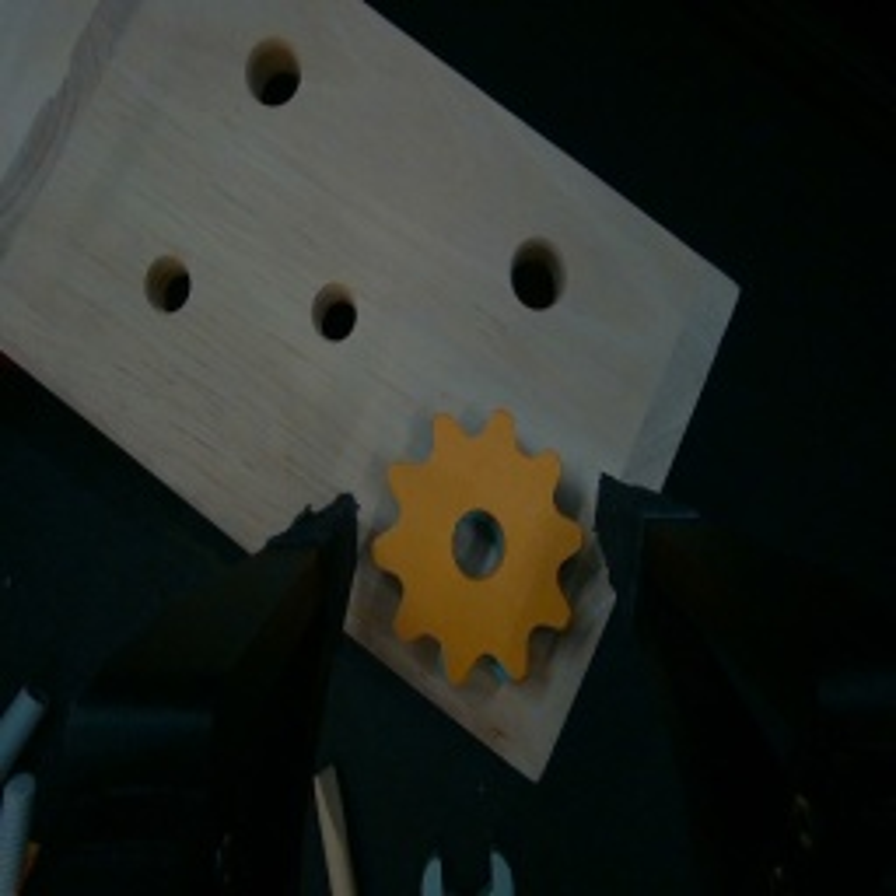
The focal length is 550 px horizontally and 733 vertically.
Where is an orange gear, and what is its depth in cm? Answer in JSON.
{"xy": [481, 477], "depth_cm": 14.0}
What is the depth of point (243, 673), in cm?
8.0
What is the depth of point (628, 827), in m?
0.27
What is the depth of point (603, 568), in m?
0.15
